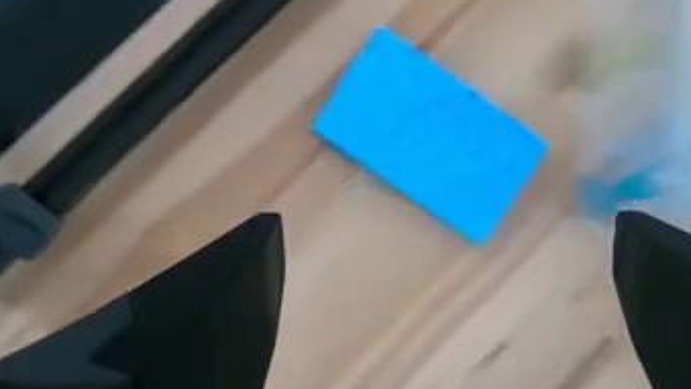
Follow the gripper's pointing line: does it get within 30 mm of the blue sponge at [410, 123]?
No

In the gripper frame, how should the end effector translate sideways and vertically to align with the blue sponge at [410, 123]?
Left 3 mm; down 51 mm

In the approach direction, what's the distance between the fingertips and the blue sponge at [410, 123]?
210 mm

